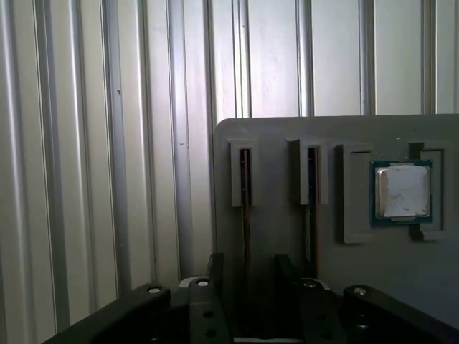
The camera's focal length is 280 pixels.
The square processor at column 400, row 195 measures 3.4 centimetres across.
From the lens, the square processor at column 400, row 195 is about 15.9 centimetres away.
